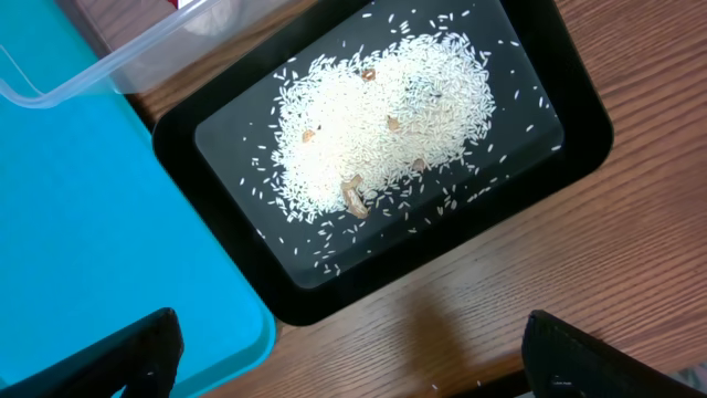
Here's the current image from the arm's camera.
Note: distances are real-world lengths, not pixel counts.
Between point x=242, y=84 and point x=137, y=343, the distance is 224 mm.
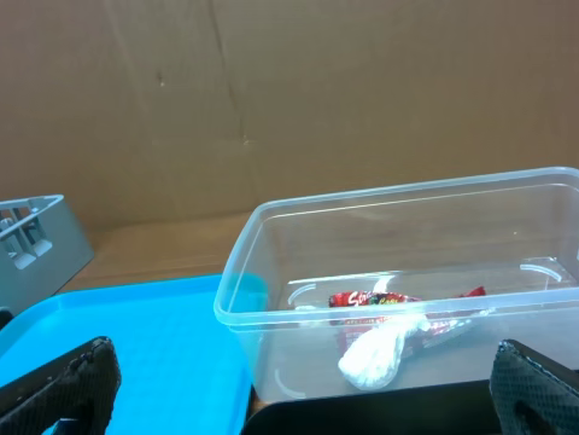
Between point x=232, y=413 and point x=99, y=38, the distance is 537 mm.
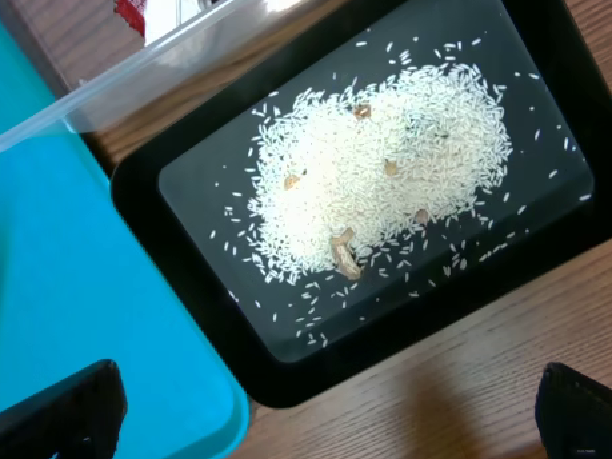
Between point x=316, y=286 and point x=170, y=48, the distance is 177 mm.
